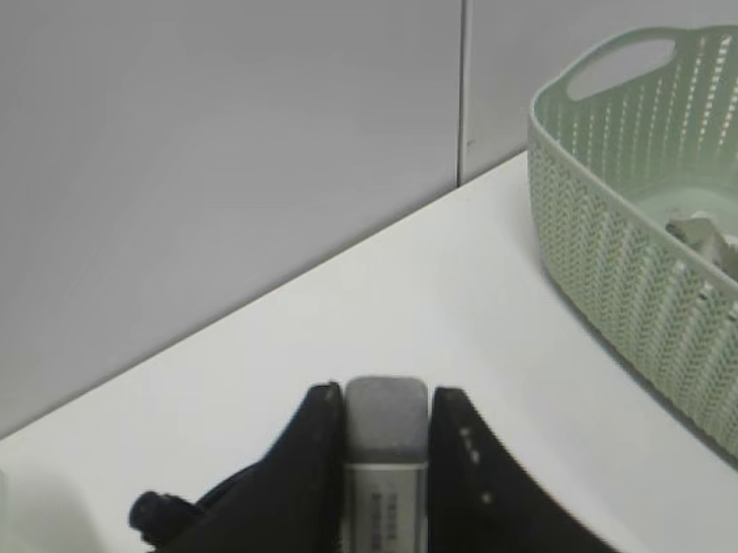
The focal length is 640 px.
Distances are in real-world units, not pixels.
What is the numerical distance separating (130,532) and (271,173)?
0.532ft

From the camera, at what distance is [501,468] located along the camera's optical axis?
88 mm

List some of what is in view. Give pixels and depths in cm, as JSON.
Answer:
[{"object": "eraser", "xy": [385, 475], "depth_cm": 10.5}]

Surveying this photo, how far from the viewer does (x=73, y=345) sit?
28.8cm

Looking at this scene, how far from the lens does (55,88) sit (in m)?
0.22

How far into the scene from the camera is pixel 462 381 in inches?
11.51

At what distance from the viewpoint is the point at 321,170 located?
0.32 metres

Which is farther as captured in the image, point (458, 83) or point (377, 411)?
point (458, 83)

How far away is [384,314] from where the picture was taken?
0.32 meters

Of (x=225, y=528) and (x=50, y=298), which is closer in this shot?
(x=225, y=528)

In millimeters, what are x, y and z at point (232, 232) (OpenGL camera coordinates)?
(-65, 21, -305)

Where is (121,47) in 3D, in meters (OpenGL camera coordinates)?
(-0.087, 0.081, -0.227)

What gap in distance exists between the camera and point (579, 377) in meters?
0.29

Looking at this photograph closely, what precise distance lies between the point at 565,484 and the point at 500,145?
0.699 feet

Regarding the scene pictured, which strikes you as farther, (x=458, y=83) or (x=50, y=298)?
(x=458, y=83)

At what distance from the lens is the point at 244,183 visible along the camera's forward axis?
29.3 centimetres

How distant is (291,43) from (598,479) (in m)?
0.21

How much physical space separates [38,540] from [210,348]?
10.4cm
